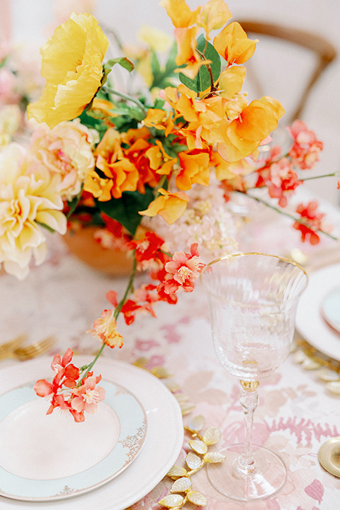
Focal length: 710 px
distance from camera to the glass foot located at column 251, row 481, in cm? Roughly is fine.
That's 56 cm.
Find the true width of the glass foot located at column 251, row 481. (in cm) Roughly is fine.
Somewhere near 6 cm.
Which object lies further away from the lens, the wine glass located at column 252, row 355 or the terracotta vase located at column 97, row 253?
Looks like the terracotta vase.
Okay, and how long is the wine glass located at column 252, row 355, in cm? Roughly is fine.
I'd put the wine glass located at column 252, row 355 at 20 cm.
